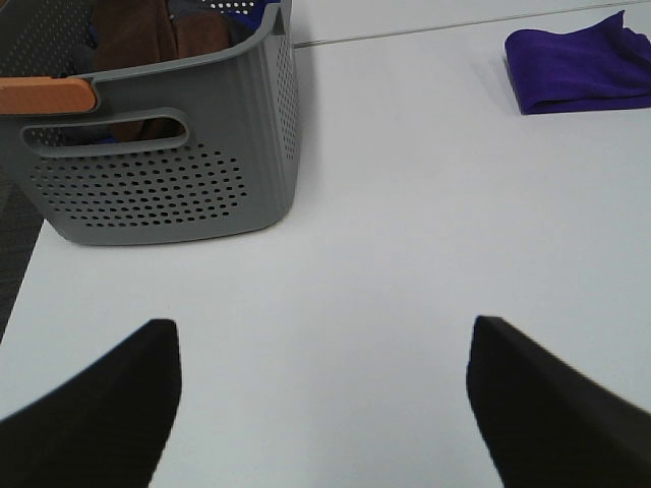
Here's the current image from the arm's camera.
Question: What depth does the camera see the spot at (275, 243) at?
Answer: approx. 46.9 cm

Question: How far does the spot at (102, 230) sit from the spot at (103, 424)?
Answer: approx. 41.2 cm

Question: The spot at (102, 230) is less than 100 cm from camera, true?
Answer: yes

